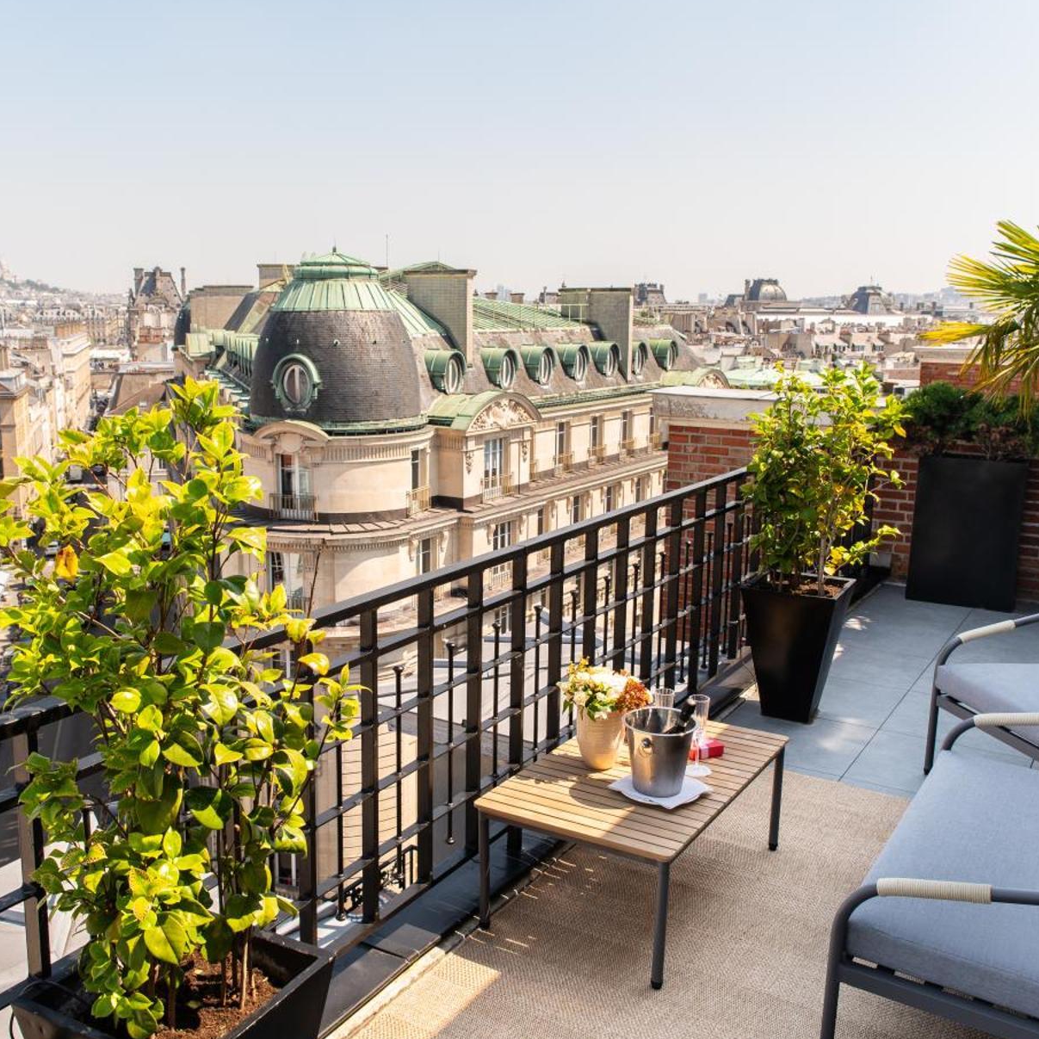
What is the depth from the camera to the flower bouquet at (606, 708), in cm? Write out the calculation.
Edge pixels: (637, 677), (586, 766)
True span parallel to the image plane: about 27.9 cm
Span in the image = sqrt((637 - 586)^2 + (766 - 677)^2) = 103 px
Focal length: about 1030 px
Depth = focal length * true span / span in the image = 1030 * 27.9 / 103 = 279.0 cm
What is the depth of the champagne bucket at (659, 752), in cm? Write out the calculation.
Edge pixels: (659, 706), (659, 798)
True span parallel to the image plane: about 23.8 cm
Span in the image = 798 - 706 = 92 px
Depth = focal length * true span / span in the image = 1030 * 23.8 / 92 = 266.5 cm
